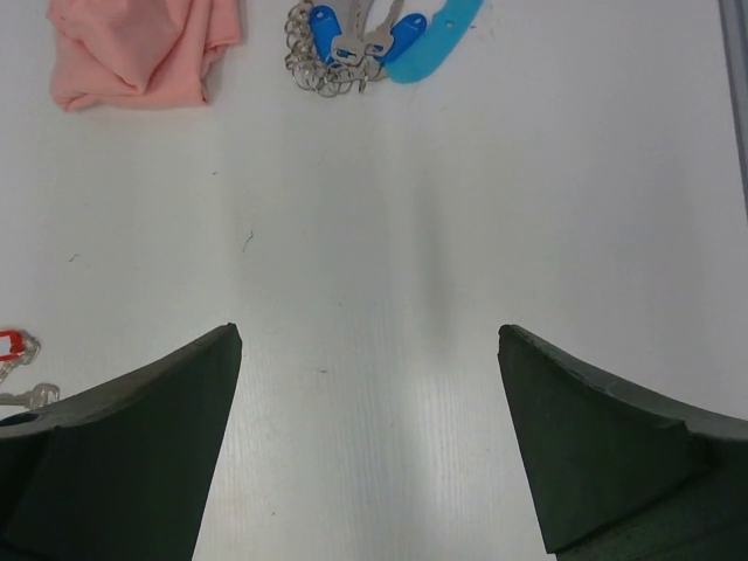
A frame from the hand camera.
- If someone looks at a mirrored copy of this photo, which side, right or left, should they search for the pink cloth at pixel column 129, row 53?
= right
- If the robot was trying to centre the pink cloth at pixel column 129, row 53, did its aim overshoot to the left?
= no
